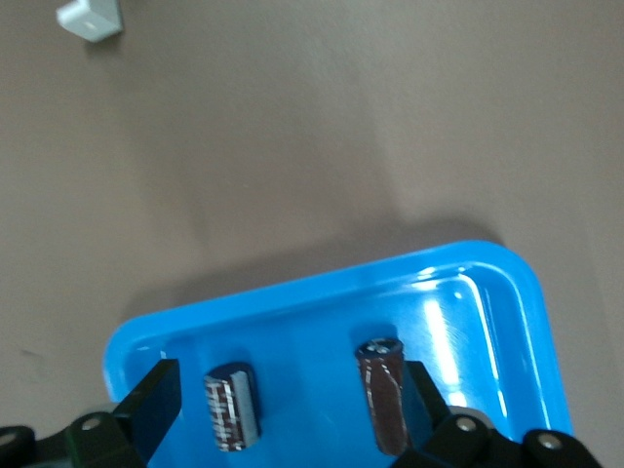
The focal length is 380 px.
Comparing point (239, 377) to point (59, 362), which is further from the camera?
point (59, 362)

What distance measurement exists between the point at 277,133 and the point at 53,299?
0.668ft

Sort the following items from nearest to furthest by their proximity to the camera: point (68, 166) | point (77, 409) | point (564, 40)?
point (564, 40) → point (68, 166) → point (77, 409)

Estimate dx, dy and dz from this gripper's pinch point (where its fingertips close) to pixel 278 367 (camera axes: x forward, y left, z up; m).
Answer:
(0.088, 0.014, -0.024)

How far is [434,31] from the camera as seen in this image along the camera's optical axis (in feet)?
0.72

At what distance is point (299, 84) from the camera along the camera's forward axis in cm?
23.3

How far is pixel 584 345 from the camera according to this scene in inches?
8.92

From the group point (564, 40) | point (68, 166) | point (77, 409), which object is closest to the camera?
point (564, 40)

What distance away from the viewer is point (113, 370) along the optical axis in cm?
23.6

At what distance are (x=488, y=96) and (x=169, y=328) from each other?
0.23 metres

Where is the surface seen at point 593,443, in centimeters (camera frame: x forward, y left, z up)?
(23.2, -17.2, -12.7)

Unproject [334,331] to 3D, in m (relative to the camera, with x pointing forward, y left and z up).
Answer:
(0.244, -0.013, -0.061)

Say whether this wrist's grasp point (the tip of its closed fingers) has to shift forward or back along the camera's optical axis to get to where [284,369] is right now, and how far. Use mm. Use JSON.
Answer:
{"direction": "forward", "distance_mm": 87}

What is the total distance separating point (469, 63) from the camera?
219 mm

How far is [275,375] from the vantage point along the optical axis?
253 millimetres

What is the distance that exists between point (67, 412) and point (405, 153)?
0.31 metres

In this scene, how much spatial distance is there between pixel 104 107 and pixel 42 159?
0.06 m

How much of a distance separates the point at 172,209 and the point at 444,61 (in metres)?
0.19

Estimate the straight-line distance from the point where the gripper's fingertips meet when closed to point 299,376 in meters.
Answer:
0.09

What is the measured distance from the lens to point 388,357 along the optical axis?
0.21m

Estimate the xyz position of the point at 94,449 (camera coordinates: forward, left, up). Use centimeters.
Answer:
(9.0, 5.3, -5.1)

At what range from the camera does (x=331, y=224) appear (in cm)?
24.0

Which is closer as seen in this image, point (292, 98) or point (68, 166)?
point (292, 98)

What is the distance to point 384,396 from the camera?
0.21 meters

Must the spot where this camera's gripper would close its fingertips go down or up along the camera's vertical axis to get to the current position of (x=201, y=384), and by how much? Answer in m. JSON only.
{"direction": "down", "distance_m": 0.039}

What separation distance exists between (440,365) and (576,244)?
0.11 meters

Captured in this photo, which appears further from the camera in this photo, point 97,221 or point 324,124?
point 97,221
